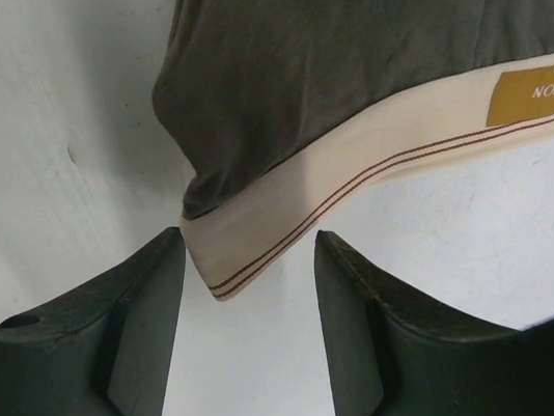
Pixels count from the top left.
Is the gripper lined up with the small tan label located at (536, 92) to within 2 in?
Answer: No
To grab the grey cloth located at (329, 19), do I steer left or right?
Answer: right
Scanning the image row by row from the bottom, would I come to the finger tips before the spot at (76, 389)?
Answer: No.
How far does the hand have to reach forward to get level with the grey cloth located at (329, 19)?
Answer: It's 1.2 in.
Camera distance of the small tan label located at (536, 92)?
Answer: The depth is 6.3 in.
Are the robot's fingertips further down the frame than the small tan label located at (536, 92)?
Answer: Yes.
